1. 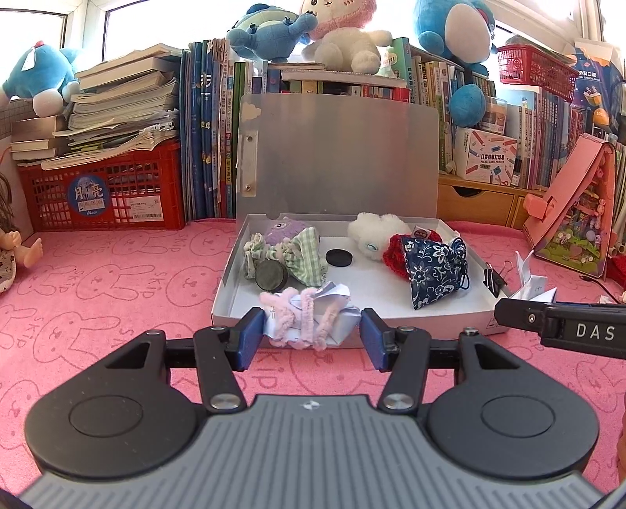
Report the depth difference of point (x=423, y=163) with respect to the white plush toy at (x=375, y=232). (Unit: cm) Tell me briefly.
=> Around 6.6 cm, I think.
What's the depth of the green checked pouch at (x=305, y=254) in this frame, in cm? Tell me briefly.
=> 29.9 cm.
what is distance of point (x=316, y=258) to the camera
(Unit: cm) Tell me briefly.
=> Somewhere near 29.8 cm.
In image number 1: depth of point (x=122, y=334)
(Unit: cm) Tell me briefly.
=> It's about 22.8 cm away.
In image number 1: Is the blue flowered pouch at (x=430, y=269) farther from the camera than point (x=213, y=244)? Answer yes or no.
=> no
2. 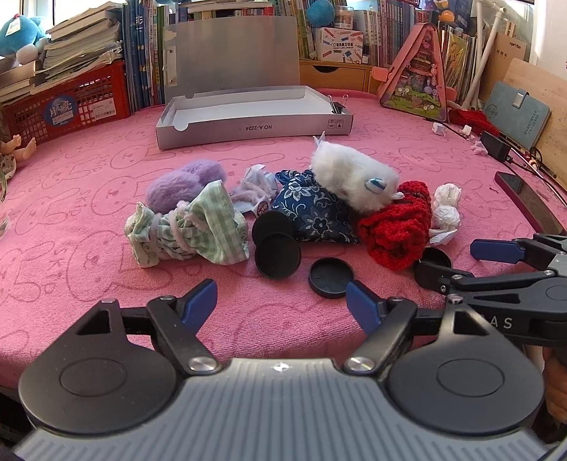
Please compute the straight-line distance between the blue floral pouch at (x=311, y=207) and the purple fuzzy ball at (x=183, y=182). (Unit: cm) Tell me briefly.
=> Roughly 10.1 cm in a straight line.
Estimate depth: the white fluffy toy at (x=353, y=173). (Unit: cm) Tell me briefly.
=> 19.1 cm, roughly.
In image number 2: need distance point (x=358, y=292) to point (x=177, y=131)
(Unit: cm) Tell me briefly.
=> It's about 32.3 cm.
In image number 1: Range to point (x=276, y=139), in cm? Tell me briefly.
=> Approximately 41.3 cm.
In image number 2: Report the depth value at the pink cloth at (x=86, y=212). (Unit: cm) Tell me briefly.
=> About 23.8 cm.
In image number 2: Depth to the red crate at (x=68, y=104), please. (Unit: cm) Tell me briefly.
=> I'd estimate 43.0 cm.
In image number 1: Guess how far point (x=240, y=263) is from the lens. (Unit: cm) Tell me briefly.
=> It's about 33.2 cm away.
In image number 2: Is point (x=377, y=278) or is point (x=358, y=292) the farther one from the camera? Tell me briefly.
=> Point (x=377, y=278).
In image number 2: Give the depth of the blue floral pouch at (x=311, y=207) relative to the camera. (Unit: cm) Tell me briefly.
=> I'd say 20.9 cm.
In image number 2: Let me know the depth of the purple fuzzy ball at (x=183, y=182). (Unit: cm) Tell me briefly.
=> Around 19.2 cm.
